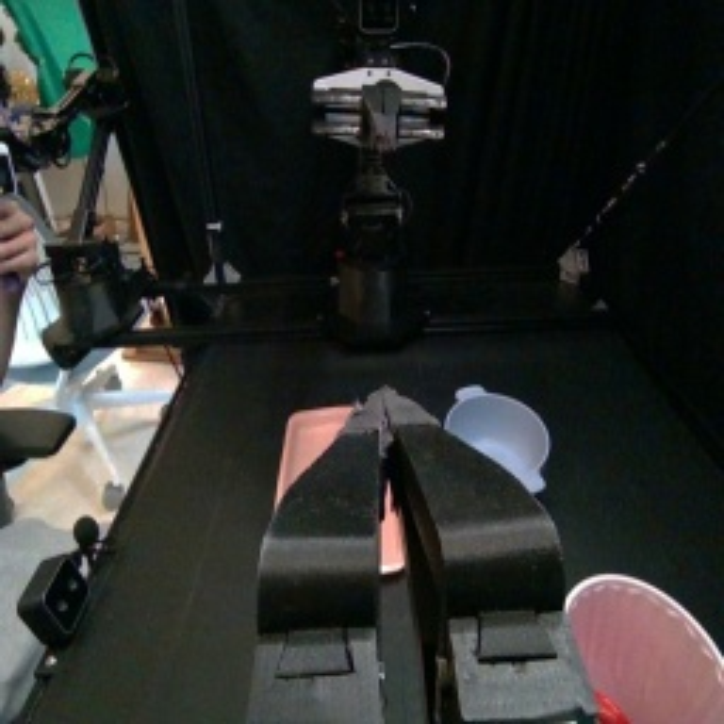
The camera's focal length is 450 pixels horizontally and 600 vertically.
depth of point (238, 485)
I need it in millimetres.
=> Looks like 541 millimetres.
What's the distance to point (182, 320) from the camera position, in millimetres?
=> Somewhere near 904 millimetres.
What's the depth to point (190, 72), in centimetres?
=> The camera is 77.9 centimetres from point (190, 72).
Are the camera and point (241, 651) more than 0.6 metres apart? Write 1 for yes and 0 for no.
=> 0
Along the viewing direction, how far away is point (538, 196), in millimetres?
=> Approximately 908 millimetres.
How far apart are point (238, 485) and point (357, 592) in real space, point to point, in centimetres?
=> roughly 50.3 centimetres
